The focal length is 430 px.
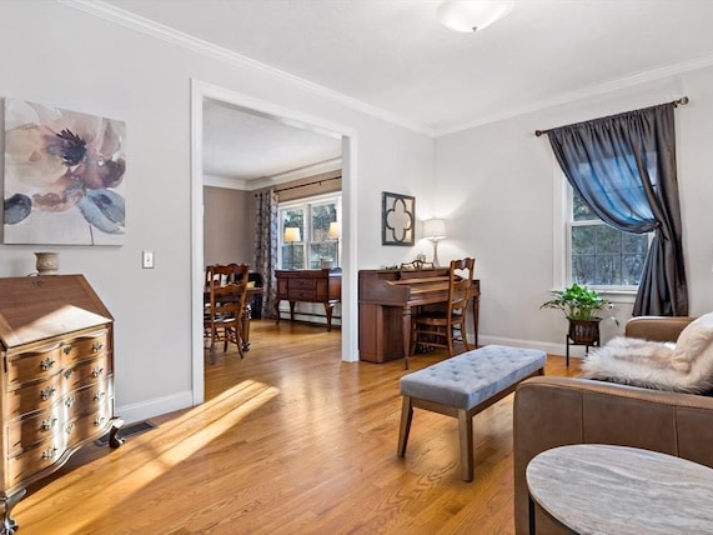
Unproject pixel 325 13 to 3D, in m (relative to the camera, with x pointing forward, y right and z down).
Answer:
(2.76, -0.20, -1.63)

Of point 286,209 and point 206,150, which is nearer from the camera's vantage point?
point 206,150

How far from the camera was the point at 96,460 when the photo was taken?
7.15 feet

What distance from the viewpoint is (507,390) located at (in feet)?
7.92

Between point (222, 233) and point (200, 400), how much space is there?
5296mm

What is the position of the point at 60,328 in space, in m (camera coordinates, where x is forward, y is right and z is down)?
(1.94, -1.37, 0.28)

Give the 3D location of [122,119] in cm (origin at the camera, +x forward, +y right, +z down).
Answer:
(270, -149, -94)

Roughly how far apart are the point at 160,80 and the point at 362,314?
8.89ft

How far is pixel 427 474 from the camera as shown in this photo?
207 centimetres

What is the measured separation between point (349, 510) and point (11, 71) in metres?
2.81

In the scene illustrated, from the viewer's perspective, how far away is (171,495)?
6.13ft

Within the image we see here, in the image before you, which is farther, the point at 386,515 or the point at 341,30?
the point at 341,30

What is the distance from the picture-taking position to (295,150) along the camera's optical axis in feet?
19.8

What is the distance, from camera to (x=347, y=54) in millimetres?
3330

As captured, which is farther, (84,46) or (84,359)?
(84,46)

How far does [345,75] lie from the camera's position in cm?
372

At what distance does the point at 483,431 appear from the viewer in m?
2.60

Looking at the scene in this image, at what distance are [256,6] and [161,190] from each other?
4.36ft

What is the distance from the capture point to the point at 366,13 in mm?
2768

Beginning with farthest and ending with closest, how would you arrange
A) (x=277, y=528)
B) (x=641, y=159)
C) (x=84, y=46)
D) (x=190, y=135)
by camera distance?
(x=641, y=159) > (x=190, y=135) > (x=84, y=46) > (x=277, y=528)

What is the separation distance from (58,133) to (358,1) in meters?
1.95

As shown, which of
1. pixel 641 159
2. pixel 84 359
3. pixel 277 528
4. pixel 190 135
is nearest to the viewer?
pixel 277 528

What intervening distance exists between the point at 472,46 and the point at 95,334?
3178 millimetres
